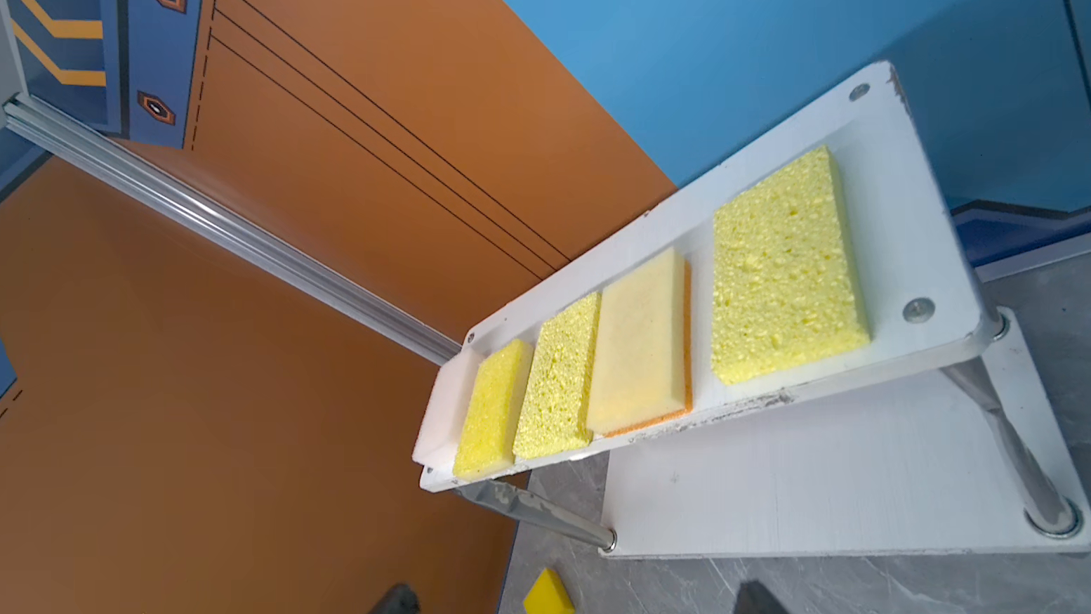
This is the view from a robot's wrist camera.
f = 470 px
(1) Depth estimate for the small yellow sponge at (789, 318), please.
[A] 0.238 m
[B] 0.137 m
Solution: A
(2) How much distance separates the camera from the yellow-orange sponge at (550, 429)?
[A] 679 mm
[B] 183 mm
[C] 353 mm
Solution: C
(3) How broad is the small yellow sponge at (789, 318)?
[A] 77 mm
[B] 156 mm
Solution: A
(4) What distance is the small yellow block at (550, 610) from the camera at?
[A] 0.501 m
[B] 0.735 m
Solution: B
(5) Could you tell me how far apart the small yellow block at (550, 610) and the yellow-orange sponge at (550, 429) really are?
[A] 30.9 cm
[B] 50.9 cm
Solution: B
